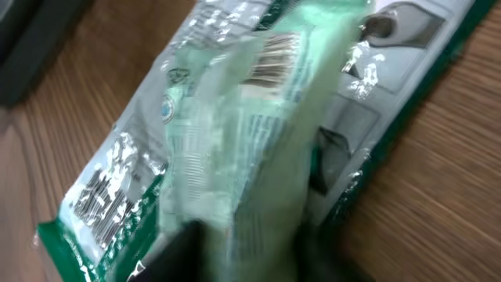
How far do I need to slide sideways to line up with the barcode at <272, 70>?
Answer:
Right 0.7cm
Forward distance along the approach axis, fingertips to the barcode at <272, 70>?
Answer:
0.7cm
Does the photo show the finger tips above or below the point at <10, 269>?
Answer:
Above
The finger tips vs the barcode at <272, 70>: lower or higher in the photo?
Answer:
Lower
